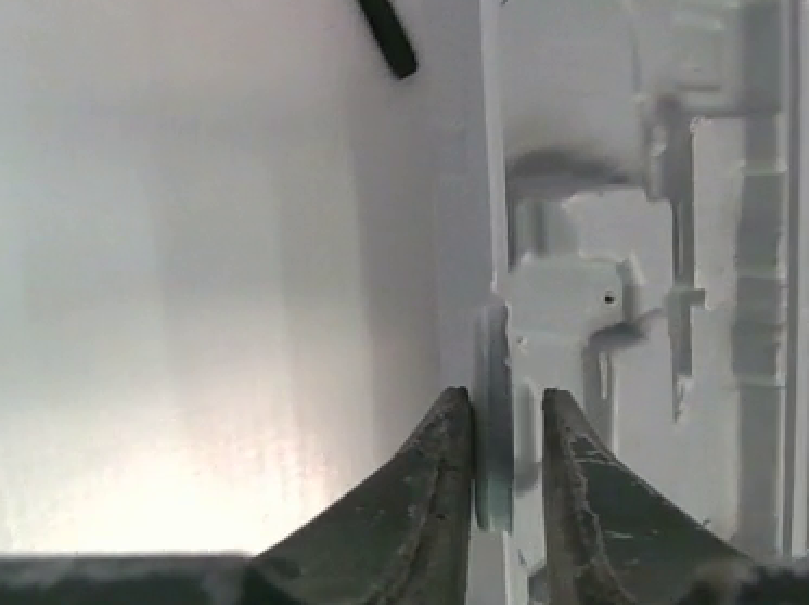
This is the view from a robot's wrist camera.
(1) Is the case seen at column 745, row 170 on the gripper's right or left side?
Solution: right
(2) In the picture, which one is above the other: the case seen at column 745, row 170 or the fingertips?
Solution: the case seen at column 745, row 170
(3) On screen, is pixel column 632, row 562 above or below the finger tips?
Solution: below
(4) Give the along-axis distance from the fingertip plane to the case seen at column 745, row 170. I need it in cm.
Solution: 9.3
